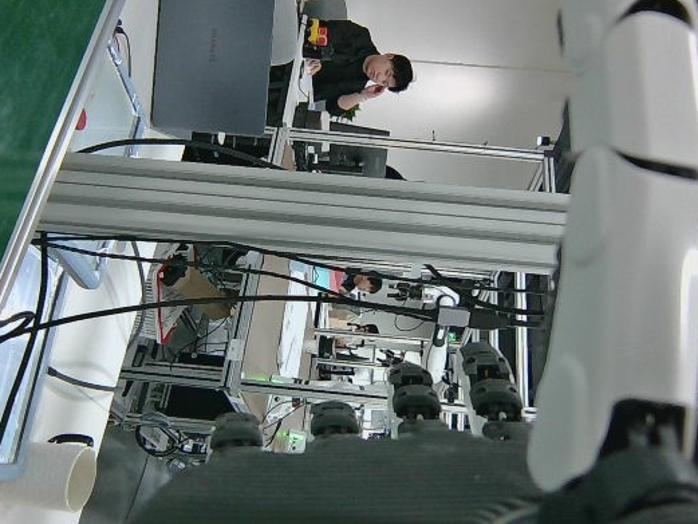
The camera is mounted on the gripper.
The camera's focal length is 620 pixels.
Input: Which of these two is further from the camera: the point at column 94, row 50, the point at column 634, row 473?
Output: the point at column 94, row 50
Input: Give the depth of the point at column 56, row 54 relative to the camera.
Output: 13.6 in
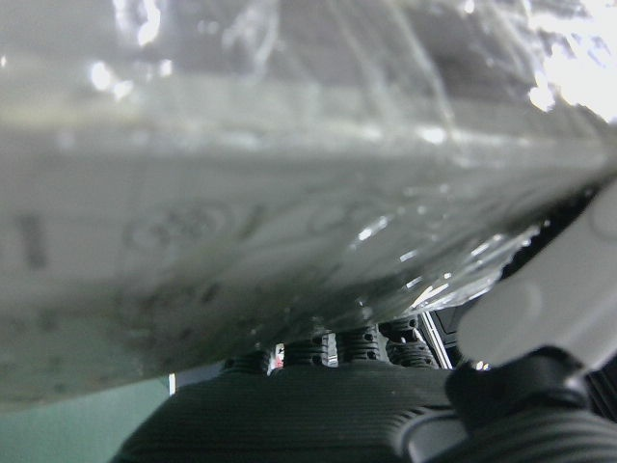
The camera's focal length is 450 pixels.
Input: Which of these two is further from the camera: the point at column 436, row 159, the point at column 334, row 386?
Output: the point at column 334, row 386
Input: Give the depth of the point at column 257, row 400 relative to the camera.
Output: 3.2 in
